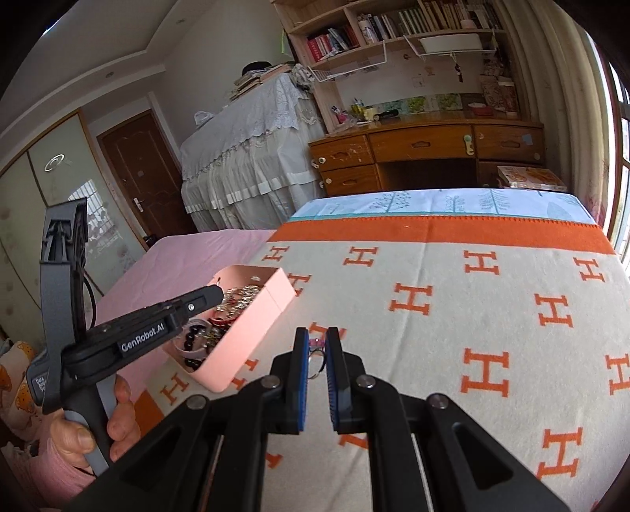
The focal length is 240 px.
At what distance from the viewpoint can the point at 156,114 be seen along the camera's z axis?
220.3cm

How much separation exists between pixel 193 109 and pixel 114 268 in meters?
1.884

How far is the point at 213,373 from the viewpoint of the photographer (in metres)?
0.231

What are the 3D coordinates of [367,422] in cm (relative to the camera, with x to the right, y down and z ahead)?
(1.7, 4.9, 6.6)

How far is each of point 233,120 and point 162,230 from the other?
2.022 metres

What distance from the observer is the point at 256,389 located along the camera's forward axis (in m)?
0.074

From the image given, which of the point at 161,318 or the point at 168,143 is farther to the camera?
the point at 168,143

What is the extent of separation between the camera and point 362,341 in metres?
0.236

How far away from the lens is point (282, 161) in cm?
123.2

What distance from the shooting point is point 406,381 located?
0.185m

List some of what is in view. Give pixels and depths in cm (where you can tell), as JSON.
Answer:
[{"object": "blanket", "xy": [452, 315], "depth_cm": 21.6}, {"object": "silver ring", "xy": [315, 364]}]

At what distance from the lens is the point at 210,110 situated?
1.835 m

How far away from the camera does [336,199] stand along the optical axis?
563mm

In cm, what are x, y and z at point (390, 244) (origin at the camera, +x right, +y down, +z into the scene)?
(11.1, -4.0, 34.6)

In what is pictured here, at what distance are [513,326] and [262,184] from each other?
1.442 metres

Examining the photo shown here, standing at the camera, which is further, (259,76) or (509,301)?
(259,76)

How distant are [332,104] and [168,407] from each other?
1634 millimetres

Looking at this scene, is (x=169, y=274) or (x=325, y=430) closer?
(x=325, y=430)
